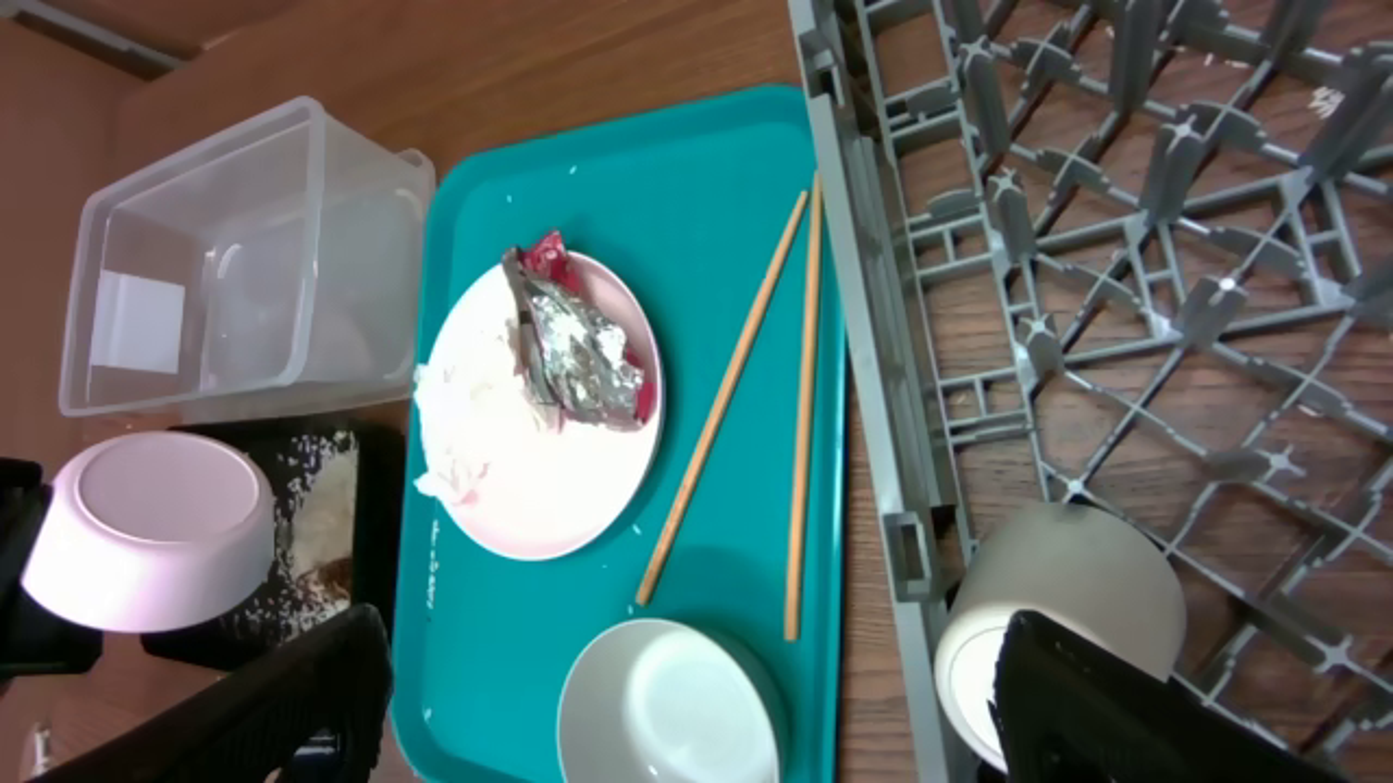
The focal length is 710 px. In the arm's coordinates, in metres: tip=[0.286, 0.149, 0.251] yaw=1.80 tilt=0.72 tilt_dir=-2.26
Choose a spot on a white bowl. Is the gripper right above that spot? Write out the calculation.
White bowl: pixel (664, 718)
Spot straight below the gripper: (917, 547)
Gap right in the image ≈ -0.148 m
Gap up in the image ≈ -0.104 m
Image right, in the arm's axes = (cos(yaw), sin(yaw)) = (cos(1.80), sin(1.80)) = (-0.227, 0.974)
Image up, in the arm's axes = (-sin(yaw), cos(yaw)) = (-0.974, -0.227)
Move = gap right · image right + gap up · image up = -0.148 · (-0.227, 0.974) + (-0.104) · (-0.974, -0.227) = (0.135, -0.121) m
New position = tip + move = (0.286, 0.149) + (0.135, -0.121) = (0.421, 0.028) m
Length of the move = √(0.135² + (-0.121)²) = 0.181 m
Lined up (within 0.02 m)? 0.181 ≥ 0.02, so no
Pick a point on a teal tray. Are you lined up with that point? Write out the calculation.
Teal tray: pixel (664, 188)
Spot straight below the gripper: (917, 547)
Gap right in the image ≈ -0.155 m
Gap up in the image ≈ 0.192 m
Image right, in the arm's axes = (cos(yaw), sin(yaw)) = (cos(1.80), sin(1.80)) = (-0.227, 0.974)
Image up, in the arm's axes = (-sin(yaw), cos(yaw)) = (-0.974, -0.227)
Move = gap right · image right + gap up · image up = -0.155 · (-0.227, 0.974) + 0.192 · (-0.974, -0.227) = (-0.152, -0.195) m
New position = tip + move = (0.286, 0.149) + (-0.152, -0.195) = (0.134, -0.046) m
Length of the move = √((-0.152)² + (-0.195)²) = 0.247 m
Lined up (within 0.02 m)? 0.247 ≥ 0.02, so no
